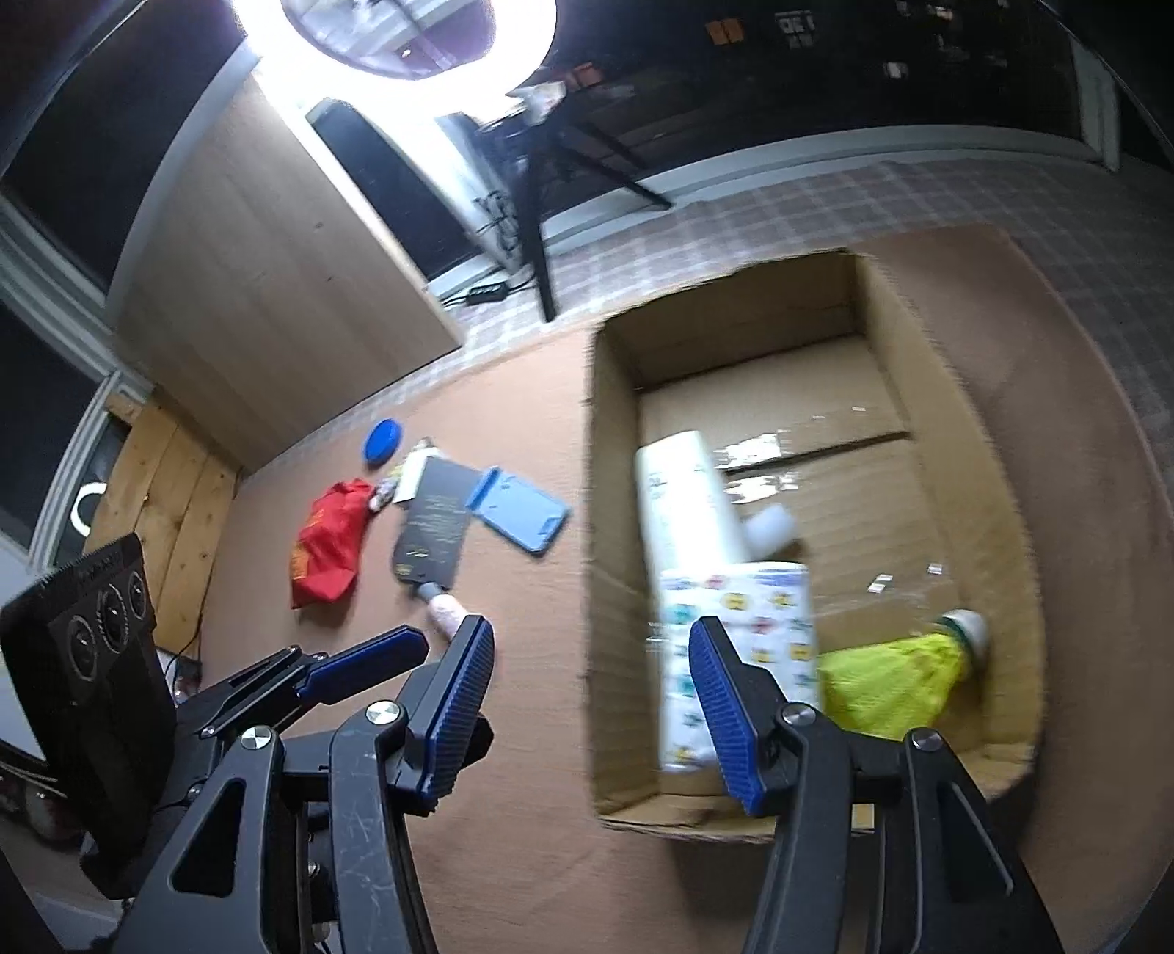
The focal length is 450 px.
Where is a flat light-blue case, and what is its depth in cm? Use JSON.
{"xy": [525, 514], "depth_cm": 29.3}
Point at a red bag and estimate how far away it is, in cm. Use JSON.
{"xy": [331, 544], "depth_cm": 34.6}
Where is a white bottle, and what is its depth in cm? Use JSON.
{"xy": [683, 507], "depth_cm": 21.0}
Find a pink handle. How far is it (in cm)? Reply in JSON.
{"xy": [447, 614], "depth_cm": 27.0}
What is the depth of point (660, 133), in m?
0.361
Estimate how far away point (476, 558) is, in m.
0.305
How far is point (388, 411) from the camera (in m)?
0.466
